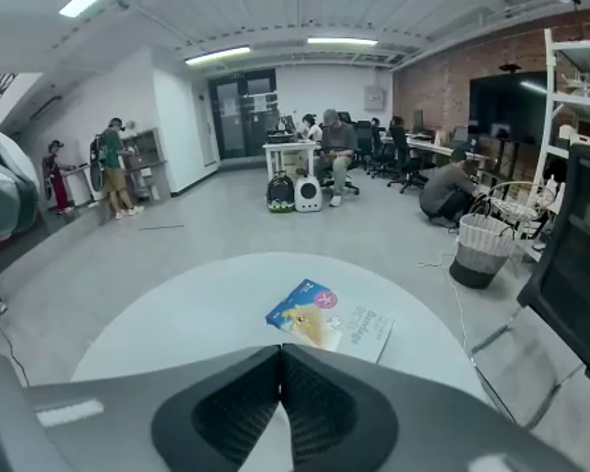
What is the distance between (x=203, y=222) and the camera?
85.80 inches

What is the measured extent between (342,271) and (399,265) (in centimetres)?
123.7

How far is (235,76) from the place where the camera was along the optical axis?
3.841 m

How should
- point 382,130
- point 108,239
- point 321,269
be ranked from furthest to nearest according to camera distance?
1. point 382,130
2. point 108,239
3. point 321,269

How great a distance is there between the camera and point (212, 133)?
4.373 m

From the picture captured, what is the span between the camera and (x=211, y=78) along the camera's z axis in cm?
383.3

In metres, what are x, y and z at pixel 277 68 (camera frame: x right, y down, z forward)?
(-0.342, -3.764, 3.764)

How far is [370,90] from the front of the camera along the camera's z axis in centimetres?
402.4

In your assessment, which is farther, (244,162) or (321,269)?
(244,162)

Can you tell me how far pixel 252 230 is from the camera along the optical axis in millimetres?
1948

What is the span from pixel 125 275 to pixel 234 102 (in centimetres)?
440.8

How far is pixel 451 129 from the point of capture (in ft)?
8.437

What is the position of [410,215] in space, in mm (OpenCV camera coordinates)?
(1302, -241, 2102)

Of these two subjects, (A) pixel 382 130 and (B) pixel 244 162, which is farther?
(B) pixel 244 162

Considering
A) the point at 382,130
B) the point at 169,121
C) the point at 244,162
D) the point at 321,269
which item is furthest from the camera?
the point at 244,162

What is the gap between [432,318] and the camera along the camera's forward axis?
239 mm

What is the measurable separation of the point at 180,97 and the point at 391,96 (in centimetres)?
463.0

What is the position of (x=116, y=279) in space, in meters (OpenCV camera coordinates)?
(-1.515, 0.350, 1.314)

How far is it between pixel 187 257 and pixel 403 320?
5.581 ft

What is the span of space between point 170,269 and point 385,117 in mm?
5333

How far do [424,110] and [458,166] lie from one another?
2462 mm

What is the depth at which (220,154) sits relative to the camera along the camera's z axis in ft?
15.243
